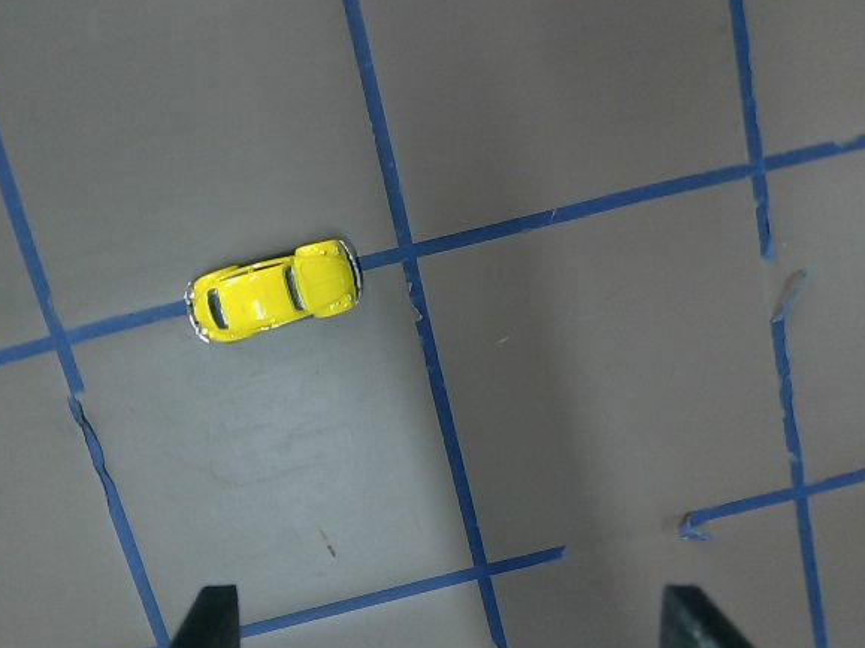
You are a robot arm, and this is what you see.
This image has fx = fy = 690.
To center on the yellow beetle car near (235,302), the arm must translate left.
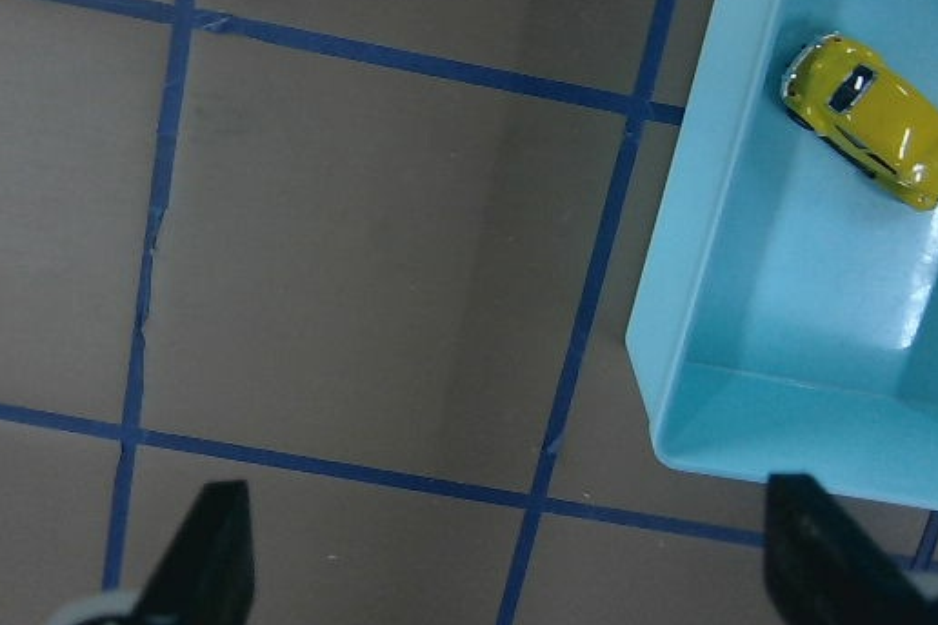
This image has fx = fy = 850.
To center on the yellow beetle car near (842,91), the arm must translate right.
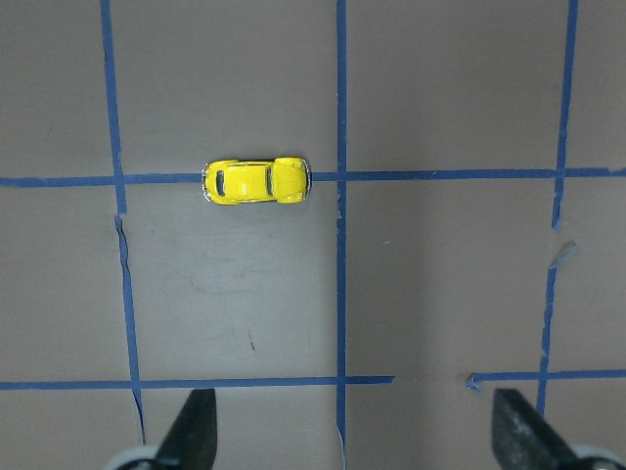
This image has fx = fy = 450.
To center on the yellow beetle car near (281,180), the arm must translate left.
